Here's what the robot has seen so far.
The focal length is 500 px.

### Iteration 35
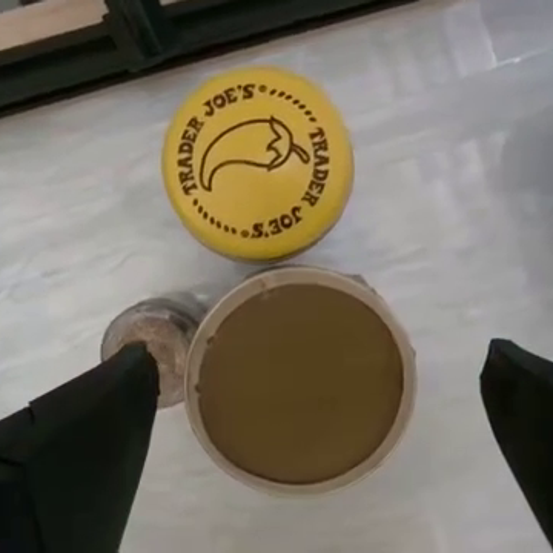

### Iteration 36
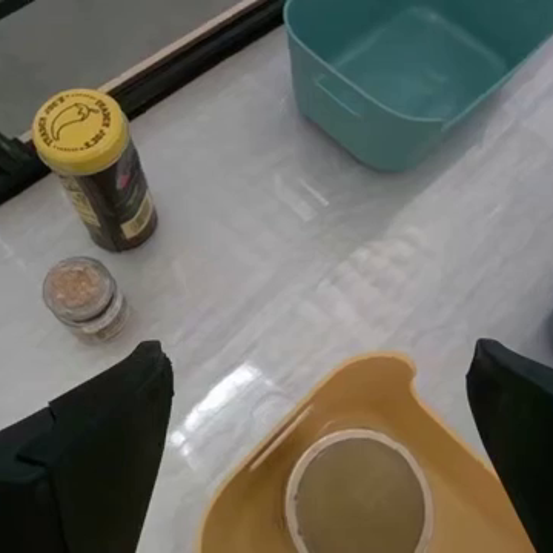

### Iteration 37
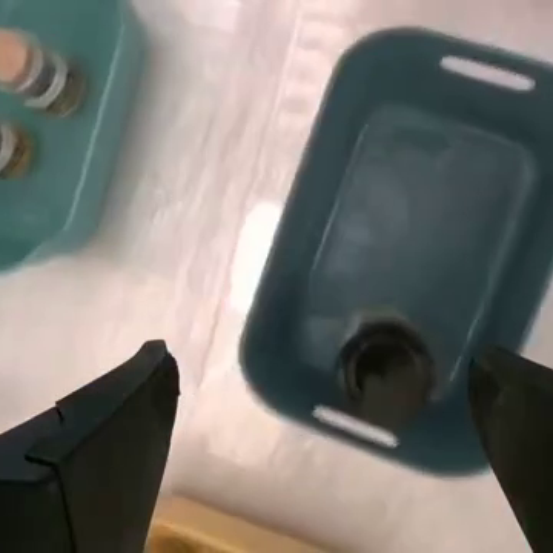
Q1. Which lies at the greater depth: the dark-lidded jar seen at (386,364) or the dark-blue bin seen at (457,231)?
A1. The dark-blue bin

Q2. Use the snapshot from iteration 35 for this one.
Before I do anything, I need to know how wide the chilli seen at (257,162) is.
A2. 4.8 cm

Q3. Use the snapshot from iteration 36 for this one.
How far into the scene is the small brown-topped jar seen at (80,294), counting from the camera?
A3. 28.5 cm

